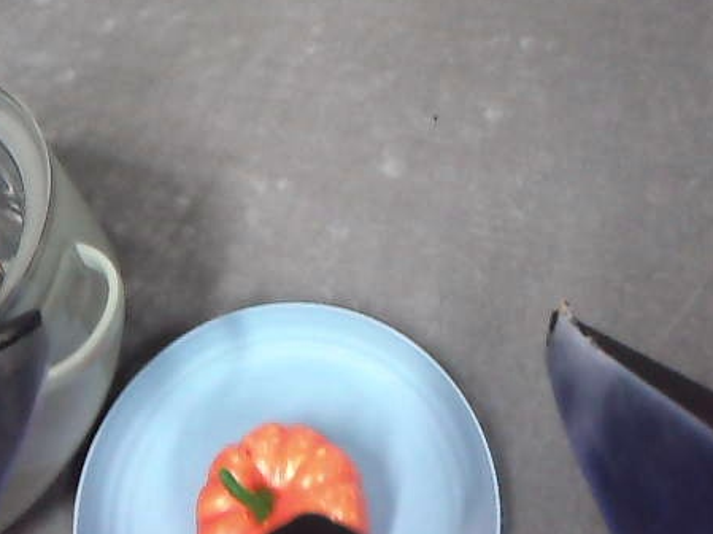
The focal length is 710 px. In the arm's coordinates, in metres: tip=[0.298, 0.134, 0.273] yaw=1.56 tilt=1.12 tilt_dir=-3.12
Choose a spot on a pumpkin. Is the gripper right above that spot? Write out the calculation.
Pumpkin: pixel (283, 490)
Where the gripper would land: below the image
Error right in the image ~ -0.016 m
Error up in the image ~ 0.044 m
Image right, in the arm's axes = (cos(yaw), sin(yaw)) = (cos(1.56), sin(1.56)) = (0.011, 1.000)
Image up, in the arm's axes = (-sin(yaw), cos(yaw)) = (-1.000, 0.011)
Move = error right * image right + error up * image up = -0.016 * (0.011, 1.000) + 0.044 * (-1.000, 0.011) = (-0.044, -0.016) m
Goal = tip + move = (0.298, 0.134) + (-0.044, -0.016) = (0.254, 0.118) m
Length of the move = sqrt((-0.044)**2 + (-0.016)**2) = 0.047 m
Lined up (within 0.02 m)? 0.047 >= 0.02, so no
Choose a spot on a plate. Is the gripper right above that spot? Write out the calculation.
Plate: pixel (416, 418)
Where the gripper would land: below the image
Error right in the image ~ 0.050 m
Error up in the image ~ 0.097 m
Image right, in the arm's axes = (cos(yaw), sin(yaw)) = (cos(1.56), sin(1.56)) = (0.011, 1.000)
Image up, in the arm's axes = (-sin(yaw), cos(yaw)) = (-1.000, 0.011)
Move = error right * image right + error up * image up = 0.050 * (0.011, 1.000) + 0.097 * (-1.000, 0.011) = (-0.096, 0.051) m
Goal = tip + move = (0.298, 0.134) + (-0.096, 0.051) = (0.202, 0.185) m
Length of the move = sqrt((-0.096)**2 + 0.051**2) = 0.109 m
Lined up (within 0.02 m)? 0.109 >= 0.02, so no
